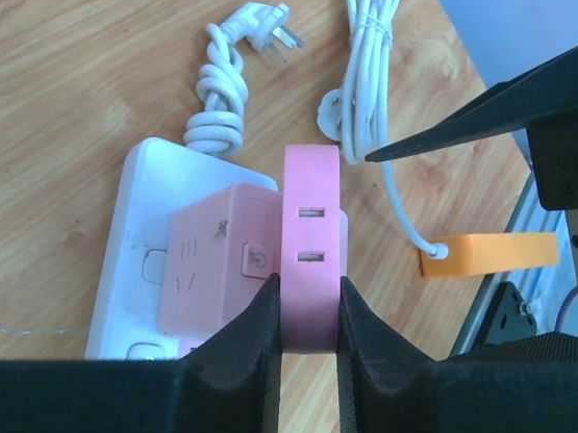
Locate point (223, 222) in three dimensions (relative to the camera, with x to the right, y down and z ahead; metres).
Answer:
(-0.023, 0.002, 0.160)

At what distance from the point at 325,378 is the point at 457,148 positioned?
25.8cm

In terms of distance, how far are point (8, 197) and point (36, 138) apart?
30 millimetres

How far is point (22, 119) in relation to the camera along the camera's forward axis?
0.212 meters

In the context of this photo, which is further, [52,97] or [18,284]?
[52,97]

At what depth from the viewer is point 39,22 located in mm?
223

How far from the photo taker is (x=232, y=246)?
6.12 inches

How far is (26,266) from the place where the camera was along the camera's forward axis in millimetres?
202

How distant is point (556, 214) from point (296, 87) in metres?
0.405

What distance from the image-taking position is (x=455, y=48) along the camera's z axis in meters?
0.451

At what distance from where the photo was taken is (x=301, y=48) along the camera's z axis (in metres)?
0.324

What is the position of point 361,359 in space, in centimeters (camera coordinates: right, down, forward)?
(1.3, 2.6, 7.9)

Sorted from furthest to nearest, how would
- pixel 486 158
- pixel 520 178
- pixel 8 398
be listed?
pixel 520 178, pixel 486 158, pixel 8 398

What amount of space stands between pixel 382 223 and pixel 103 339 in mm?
220

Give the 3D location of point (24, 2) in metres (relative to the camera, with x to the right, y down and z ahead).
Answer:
(-0.125, -0.101, 0.221)

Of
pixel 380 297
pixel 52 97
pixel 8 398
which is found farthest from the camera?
pixel 380 297

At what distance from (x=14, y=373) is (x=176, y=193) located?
184 millimetres

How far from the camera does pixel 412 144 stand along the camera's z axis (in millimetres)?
167

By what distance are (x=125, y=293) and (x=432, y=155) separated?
0.973 feet

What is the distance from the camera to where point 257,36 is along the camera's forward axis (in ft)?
0.944

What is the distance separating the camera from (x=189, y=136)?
0.242m

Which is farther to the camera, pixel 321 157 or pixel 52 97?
pixel 52 97
